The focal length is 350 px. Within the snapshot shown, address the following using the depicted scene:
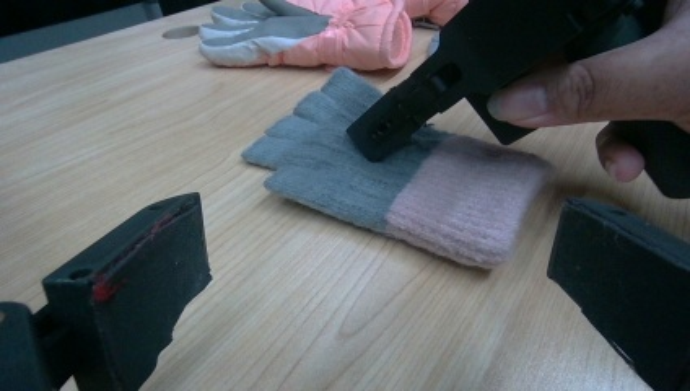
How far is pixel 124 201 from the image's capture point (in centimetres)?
19.4

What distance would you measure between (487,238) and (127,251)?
0.406 ft

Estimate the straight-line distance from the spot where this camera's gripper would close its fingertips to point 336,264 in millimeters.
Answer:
49

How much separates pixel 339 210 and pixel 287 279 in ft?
0.13

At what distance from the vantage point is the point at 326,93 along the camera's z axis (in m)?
0.23

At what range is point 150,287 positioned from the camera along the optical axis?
0.07 m

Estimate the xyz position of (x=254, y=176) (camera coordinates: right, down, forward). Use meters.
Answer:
(-0.052, -0.011, 0.204)

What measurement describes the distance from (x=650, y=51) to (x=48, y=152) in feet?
1.07

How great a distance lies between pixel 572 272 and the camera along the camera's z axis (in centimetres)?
8.2

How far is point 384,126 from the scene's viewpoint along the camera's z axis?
178 mm

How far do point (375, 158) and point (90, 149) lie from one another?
19.5 cm

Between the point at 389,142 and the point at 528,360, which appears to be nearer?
the point at 528,360

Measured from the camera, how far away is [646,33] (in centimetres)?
13.5

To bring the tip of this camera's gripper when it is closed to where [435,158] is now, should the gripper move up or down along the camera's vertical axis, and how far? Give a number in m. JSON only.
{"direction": "up", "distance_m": 0.027}

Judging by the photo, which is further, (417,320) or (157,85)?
(157,85)

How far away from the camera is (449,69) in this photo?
14.4 centimetres

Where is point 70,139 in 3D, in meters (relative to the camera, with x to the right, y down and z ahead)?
(-0.194, -0.040, 0.248)

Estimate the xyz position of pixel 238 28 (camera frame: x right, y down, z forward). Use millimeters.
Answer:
(-102, -160, 336)

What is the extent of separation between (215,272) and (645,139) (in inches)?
7.44

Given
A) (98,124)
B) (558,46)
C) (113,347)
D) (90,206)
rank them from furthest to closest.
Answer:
(98,124), (90,206), (558,46), (113,347)

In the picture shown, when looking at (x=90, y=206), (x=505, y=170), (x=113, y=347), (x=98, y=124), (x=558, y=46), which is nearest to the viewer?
(x=113, y=347)

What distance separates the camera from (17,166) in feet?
0.74

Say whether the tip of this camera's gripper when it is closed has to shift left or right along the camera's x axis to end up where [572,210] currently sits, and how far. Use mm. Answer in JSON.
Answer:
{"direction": "right", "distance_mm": 43}

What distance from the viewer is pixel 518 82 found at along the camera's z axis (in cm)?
13.8

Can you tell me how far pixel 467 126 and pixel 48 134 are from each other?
0.30m

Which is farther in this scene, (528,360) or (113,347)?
(528,360)

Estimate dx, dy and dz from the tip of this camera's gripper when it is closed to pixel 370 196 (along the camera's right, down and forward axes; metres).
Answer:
(0.002, -0.007, 0.056)
